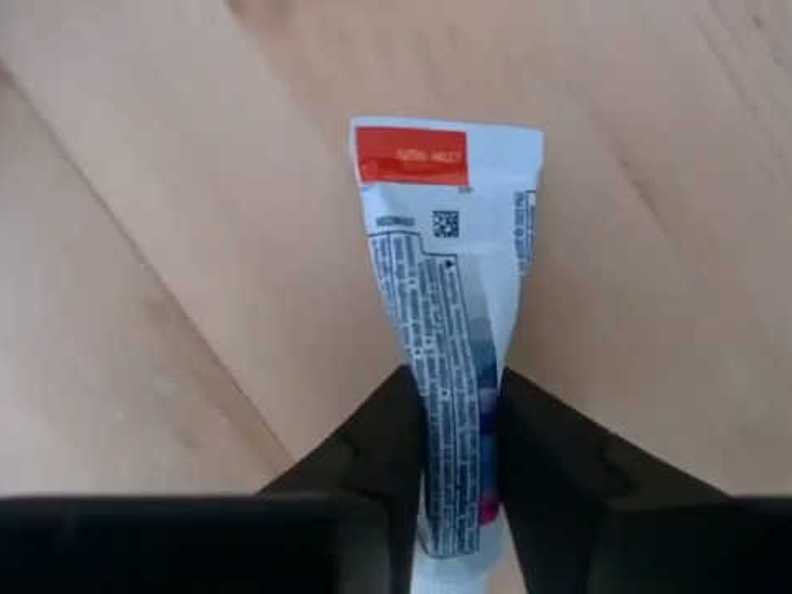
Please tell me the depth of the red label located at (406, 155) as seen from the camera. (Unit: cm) 9.4 cm
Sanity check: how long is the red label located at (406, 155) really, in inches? 0.8 in
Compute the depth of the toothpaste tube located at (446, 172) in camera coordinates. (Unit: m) 0.095 m
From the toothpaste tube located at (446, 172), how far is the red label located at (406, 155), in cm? 0.8 cm
